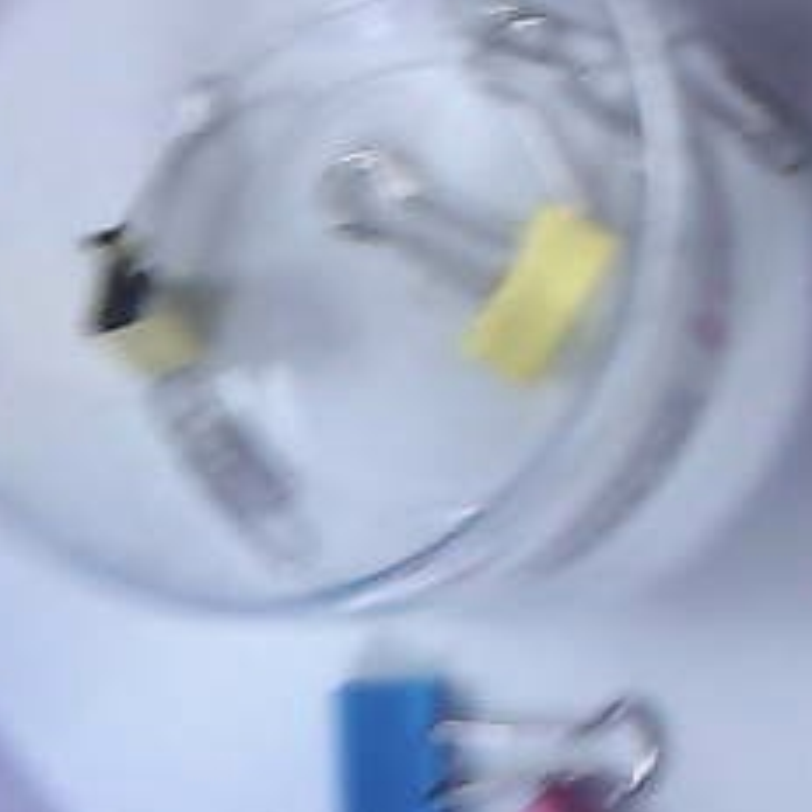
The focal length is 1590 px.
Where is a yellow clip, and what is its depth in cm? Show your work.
Pixel: (568, 253)
Opposite edges: (497, 373), (587, 215)
Apparent size = √((587 − 497)² + (373 − 215)²) = 182 px
Real size ≈ 2.7 cm
Depth = focal length × real size ÷ apparent size = 1590 × 2.7 ÷ 182 = 23.6 cm
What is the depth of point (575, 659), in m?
0.240
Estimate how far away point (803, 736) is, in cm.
23.2
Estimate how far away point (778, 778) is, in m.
0.232
